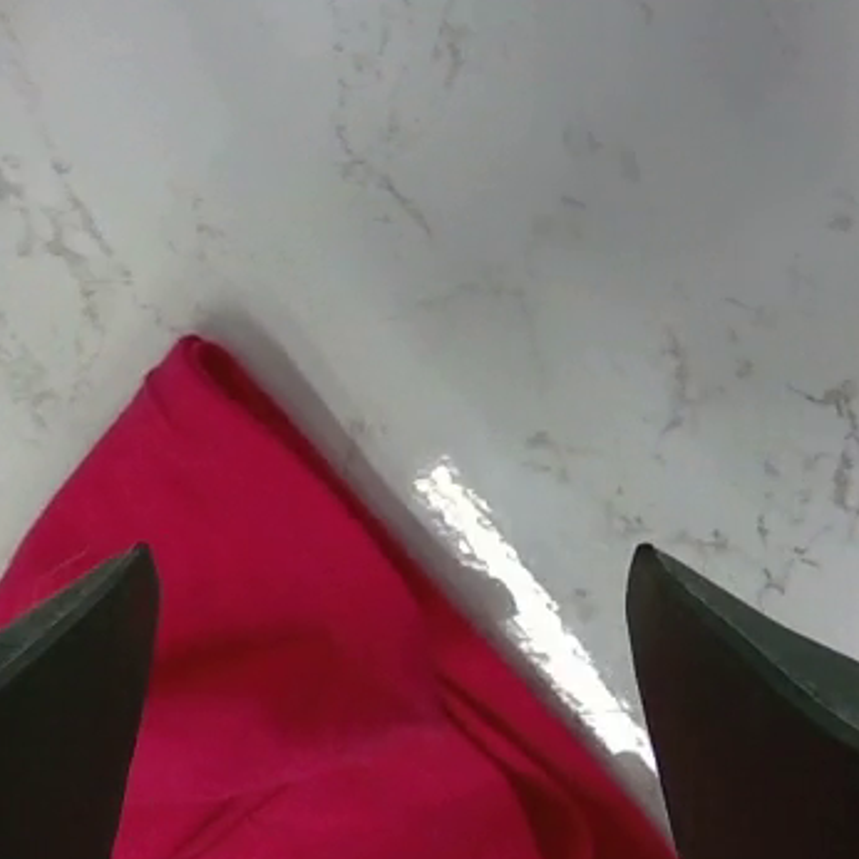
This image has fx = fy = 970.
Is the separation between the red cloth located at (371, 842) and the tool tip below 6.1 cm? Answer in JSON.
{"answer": false}
